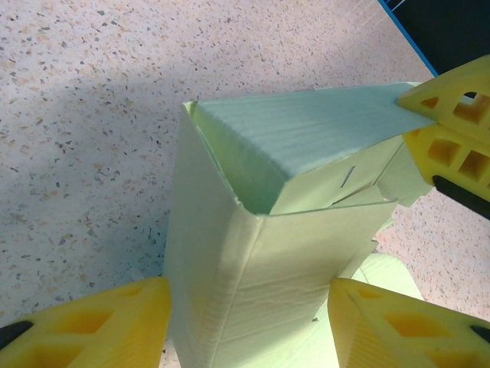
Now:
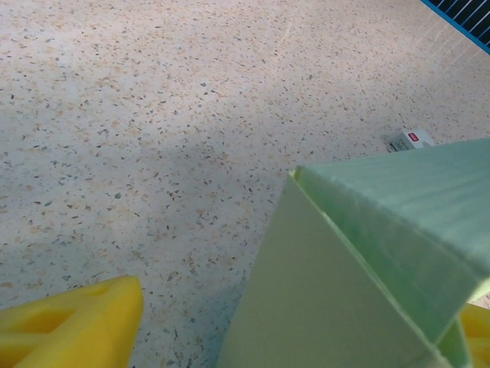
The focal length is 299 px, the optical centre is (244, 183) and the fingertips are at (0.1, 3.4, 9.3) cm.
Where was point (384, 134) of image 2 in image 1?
[298, 90]
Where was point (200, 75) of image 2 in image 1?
[97, 0]
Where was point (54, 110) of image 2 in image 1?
out of view
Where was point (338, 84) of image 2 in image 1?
[256, 32]
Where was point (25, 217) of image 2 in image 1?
out of view
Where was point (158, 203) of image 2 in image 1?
[43, 156]
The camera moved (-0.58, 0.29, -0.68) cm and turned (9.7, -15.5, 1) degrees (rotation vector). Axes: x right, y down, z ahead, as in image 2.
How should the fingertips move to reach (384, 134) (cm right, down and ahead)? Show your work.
Match in image 1: (298, 90)
Lens distortion: small
With the camera's turn undone = (298, 90) rotated by (-9.7, 15.5, -1) degrees = (383, 136)
Parallax in y = 136 - 134 = 2 px, too small to triangulate
Depth: about 26.7 cm
Right of the camera = (x - centre x) * depth / focal length = (384 - 244) * 26.7 / 299 = 12.5 cm
Down from the camera = (y - centre y) * depth / focal length = (134 - 183) * 26.7 / 299 = -4.4 cm
Offset = (right, down, depth) - fingertips = (12.5, -4.4, 26.7) - (0.1, 3.4, 9.3) = (12.4, -7.8, 17.4) cm
If I closed now, would that point be between the fingertips? no
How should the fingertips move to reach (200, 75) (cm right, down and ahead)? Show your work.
Match in image 1: (97, 0)
Lens distortion: small
With the camera's turn undone = (97, 0) rotated by (-9.7, 15.5, -1) degrees = (193, 77)
Parallax in x = 193 - 200 = -7 px, too small to triangulate
Depth: about 22.9 cm
Right of the camera = (x - centre x) * depth / focal length = (200 - 244) * 22.9 / 299 = -3.4 cm
Down from the camera = (y - centre y) * depth / focal length = (75 - 183) * 22.9 / 299 = -8.3 cm
Offset = (right, down, depth) - fingertips = (-3.4, -8.3, 22.9) - (0.1, 3.4, 9.3) = (-3.5, -11.7, 13.6) cm
If I closed now, would that point be between the fingertips? no
